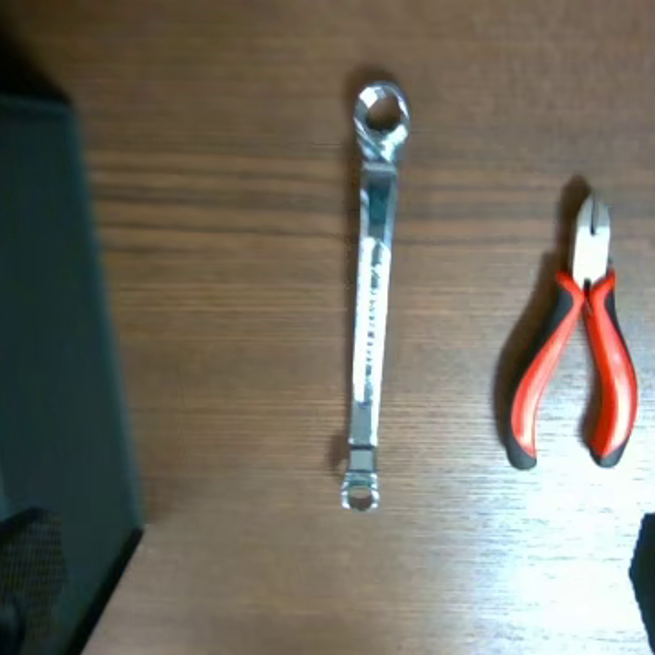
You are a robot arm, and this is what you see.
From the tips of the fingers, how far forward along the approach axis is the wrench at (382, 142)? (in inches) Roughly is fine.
About 6 inches.
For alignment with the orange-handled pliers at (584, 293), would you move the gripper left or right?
The answer is right.
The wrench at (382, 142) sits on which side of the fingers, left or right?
I'd say right.
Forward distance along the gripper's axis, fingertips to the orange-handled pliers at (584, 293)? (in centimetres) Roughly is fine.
Close to 13 centimetres.
